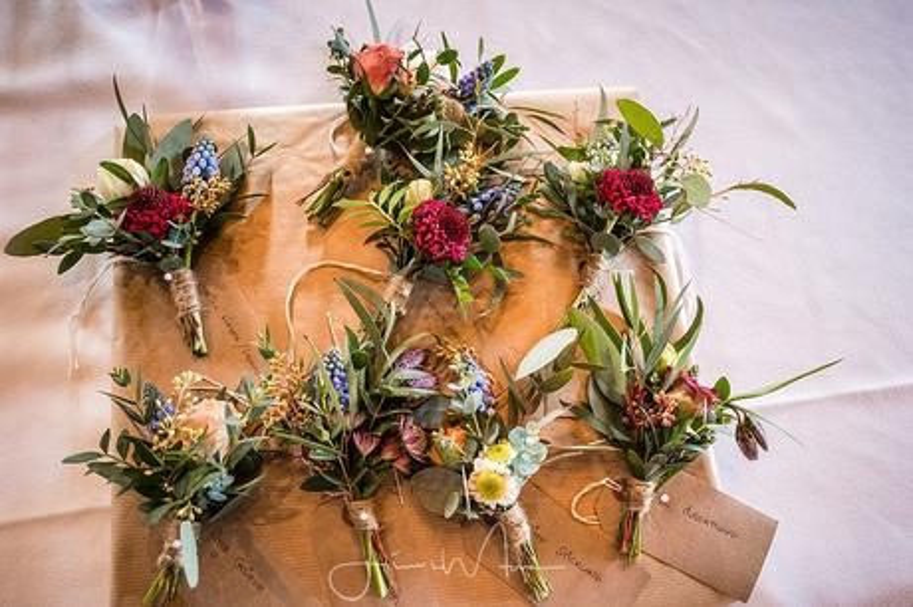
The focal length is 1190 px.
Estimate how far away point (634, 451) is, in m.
0.511
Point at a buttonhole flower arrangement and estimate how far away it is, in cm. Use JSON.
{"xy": [352, 415], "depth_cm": 49.6}
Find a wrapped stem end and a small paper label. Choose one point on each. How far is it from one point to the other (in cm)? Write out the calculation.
Wrapped stem end: pixel (189, 308), depth ≈ 53.3 cm
Small paper label: pixel (709, 536), depth ≈ 51.6 cm
Difference across the image ≈ 25.0 cm
Depth difference = 53.3 - 51.6 = 1.7 cm
Straight-line distance = sqrt(difference across the image^2 + depth difference^2) = sqrt(25.0^2 + 1.7^2) = 25.1 cm
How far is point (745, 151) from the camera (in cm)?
63.0
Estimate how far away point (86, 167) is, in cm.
60.8
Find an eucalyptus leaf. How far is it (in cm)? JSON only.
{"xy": [761, 189], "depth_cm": 54.5}
